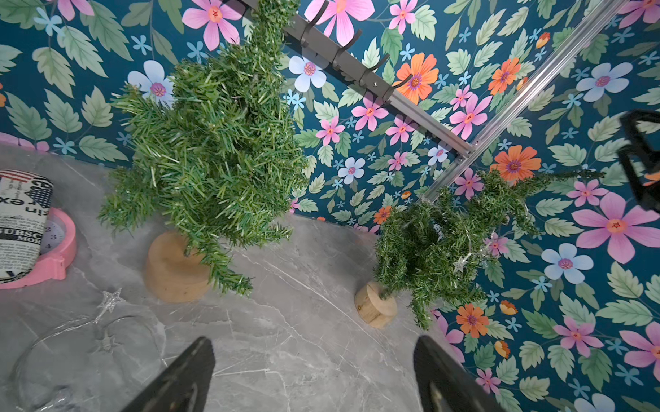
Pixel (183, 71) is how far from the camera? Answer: It's 21.4 centimetres away.
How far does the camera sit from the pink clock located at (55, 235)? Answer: Around 31.1 centimetres.
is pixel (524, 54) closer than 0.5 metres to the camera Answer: No.
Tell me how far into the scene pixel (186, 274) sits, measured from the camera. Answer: I'd estimate 36.4 centimetres.
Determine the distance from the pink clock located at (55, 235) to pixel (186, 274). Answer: The distance is about 17.1 centimetres.
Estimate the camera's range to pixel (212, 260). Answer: I'd estimate 29.4 centimetres.
